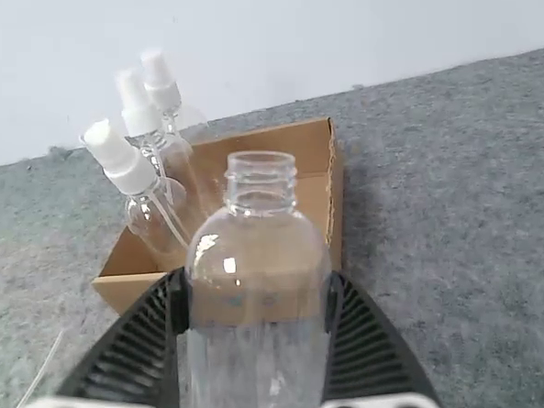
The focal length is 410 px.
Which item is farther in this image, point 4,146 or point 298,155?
point 4,146

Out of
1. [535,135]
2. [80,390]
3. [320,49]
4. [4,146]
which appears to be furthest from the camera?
[4,146]

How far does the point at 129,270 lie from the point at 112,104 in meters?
0.29

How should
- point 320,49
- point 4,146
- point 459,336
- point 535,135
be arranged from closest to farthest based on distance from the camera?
point 459,336, point 535,135, point 320,49, point 4,146

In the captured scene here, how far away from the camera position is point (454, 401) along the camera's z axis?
0.679 ft

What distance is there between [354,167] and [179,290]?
26.8 cm

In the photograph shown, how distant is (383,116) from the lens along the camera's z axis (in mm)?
401

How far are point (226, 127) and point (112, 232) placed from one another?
177 mm

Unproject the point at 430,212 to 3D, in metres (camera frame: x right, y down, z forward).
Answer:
(0.114, 0.006, 0.296)

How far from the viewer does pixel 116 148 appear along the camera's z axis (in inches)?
8.41

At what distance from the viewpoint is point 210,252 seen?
119 mm

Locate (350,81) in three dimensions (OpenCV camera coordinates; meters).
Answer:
(0.087, -0.135, 0.453)

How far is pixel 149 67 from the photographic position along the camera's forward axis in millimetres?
284

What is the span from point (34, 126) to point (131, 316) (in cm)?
55.6

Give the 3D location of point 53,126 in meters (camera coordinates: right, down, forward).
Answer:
(-0.291, -0.104, 0.555)

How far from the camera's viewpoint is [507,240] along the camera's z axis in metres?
0.26

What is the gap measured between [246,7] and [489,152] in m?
0.27

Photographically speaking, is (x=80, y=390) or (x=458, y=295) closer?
(x=80, y=390)

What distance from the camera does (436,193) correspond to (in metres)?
0.31

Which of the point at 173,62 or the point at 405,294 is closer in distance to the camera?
the point at 405,294

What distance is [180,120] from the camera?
320 mm

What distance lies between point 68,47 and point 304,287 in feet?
1.57

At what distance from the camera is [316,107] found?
0.46m
